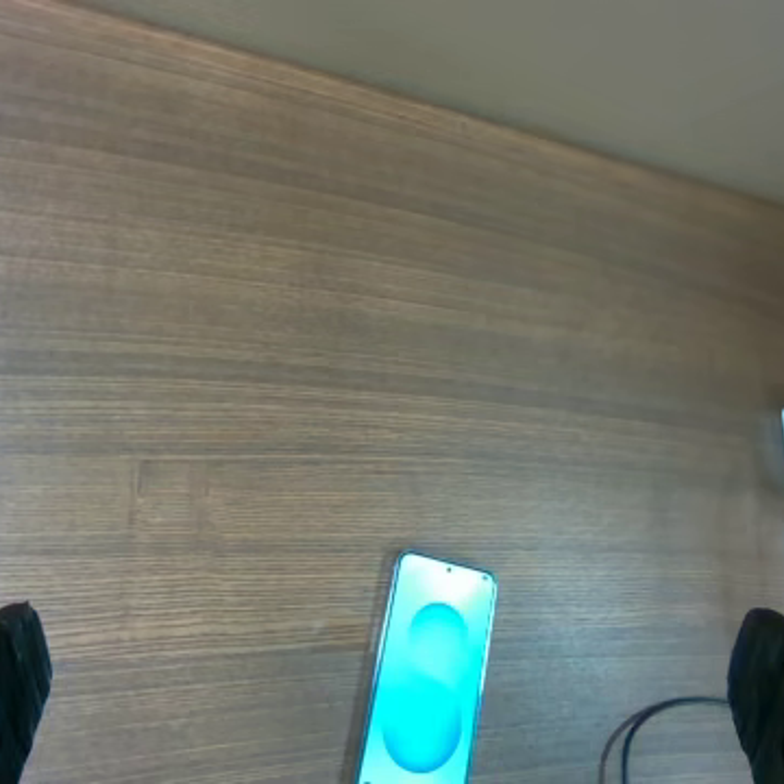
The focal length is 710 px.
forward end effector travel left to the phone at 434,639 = 9.6 in.
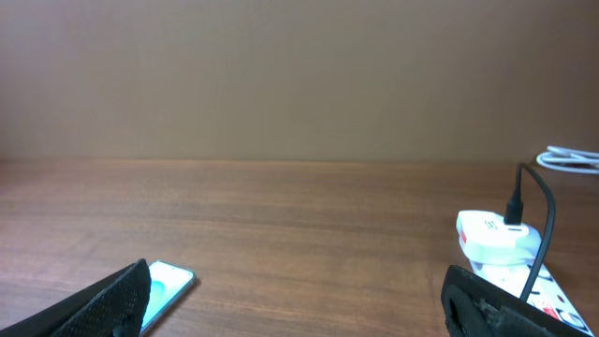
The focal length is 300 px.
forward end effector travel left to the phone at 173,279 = 7.4 in.
